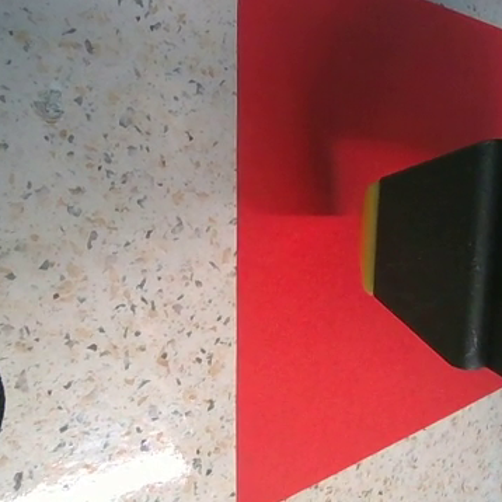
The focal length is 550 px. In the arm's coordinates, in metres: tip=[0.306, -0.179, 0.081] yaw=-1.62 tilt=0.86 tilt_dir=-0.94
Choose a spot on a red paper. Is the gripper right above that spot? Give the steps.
Red paper: at (369, 80)
Where the gripper would land: (85, 313)
Offset right in the image ≈ 0.119 m
Offset up in the image ≈ 0.079 m
Image right, in the arm's axes = (cos(yaw), sin(yaw)) = (cos(-1.62), sin(-1.62)) = (-0.049, -0.999)
Image up, in the arm's axes = (-sin(yaw), cos(yaw)) = (0.999, -0.049)
Move = offset right · image right + offset up · image up = 0.119 · (-0.049, -0.999) + 0.079 · (0.999, -0.049) = (0.073, -0.123) m
Target = tip + move = (0.306, -0.179) + (0.073, -0.123) = (0.379, -0.302) m
Length of the move = √(0.073² + (-0.123)²) = 0.143 m
Lined up (within 0.02 m)? 0.143 ≥ 0.02, so no
